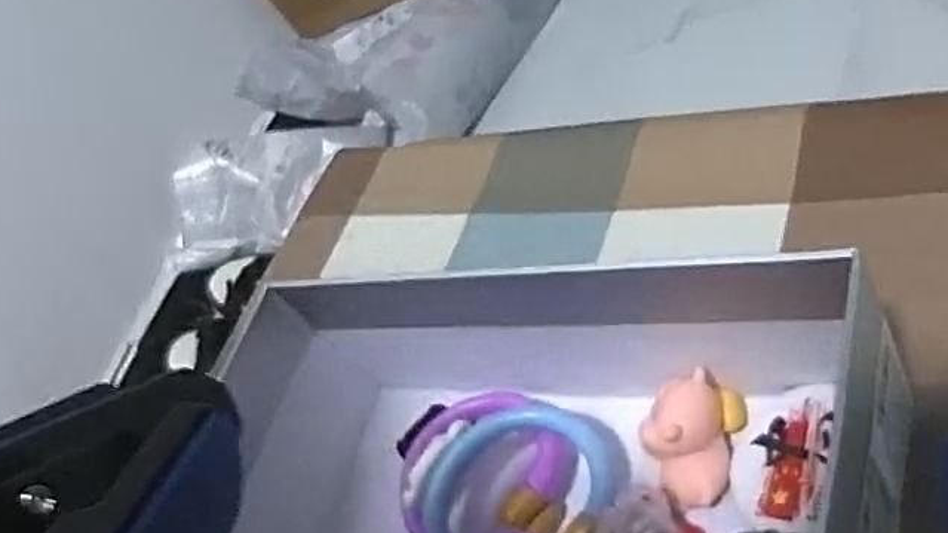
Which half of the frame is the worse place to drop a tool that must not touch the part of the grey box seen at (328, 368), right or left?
left

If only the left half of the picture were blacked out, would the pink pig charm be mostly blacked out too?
no

